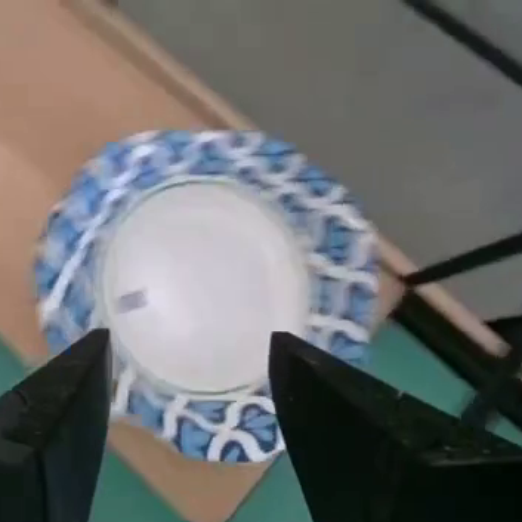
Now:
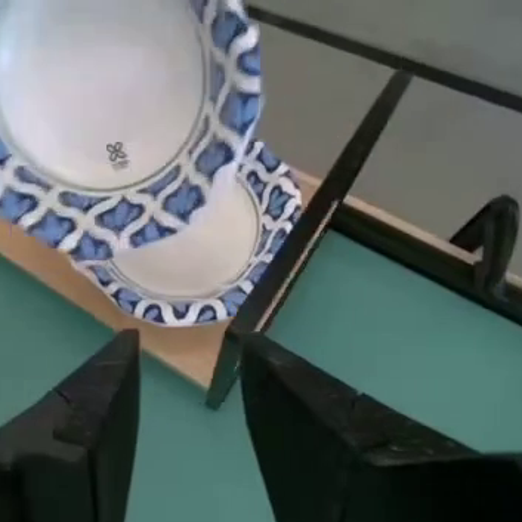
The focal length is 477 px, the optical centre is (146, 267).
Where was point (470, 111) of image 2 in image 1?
[496, 101]
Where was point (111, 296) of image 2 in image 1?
hidden
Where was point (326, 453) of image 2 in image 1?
on the gripper
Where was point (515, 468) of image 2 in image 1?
on the gripper
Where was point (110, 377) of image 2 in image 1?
on the gripper
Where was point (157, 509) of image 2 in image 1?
out of view
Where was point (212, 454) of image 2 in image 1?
out of view
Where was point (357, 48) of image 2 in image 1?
out of view
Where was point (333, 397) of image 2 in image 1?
on the gripper
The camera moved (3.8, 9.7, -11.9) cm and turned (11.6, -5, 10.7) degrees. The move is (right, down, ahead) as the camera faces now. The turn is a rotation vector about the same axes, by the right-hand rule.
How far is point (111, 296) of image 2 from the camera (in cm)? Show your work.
Match in image 1: hidden, so can't triangulate
Estimated depth ≈ 33.7 cm
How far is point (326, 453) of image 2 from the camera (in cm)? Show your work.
Match in image 1: it moves with the camera, so can't triangulate
Estimated depth ≈ 6.6 cm
